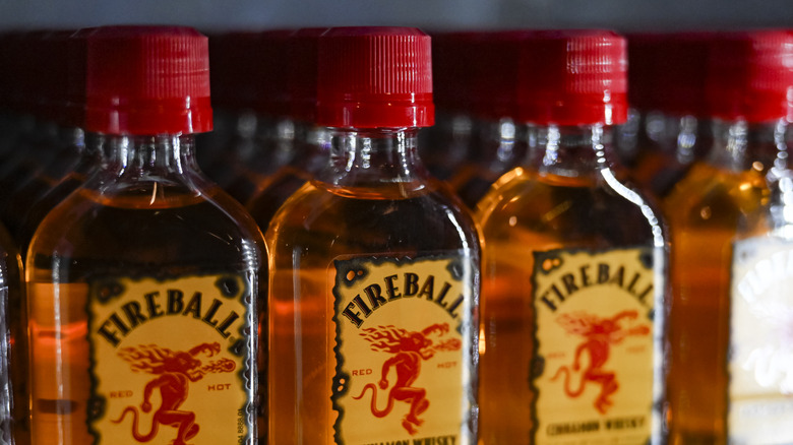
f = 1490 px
**Question:** dist the bottle body at (372, 302) to the red screw cap at (147, 80), in m? Number only.
**Answer:** 0.057

**Question:** Does the bottle body at (372, 302) measure less than 0.05 metres from side to side?
**Answer:** Yep

**Question:** Give me the range from the camera to the red screw cap at (147, 80). I need it in m. Number only.
**Answer:** 0.249

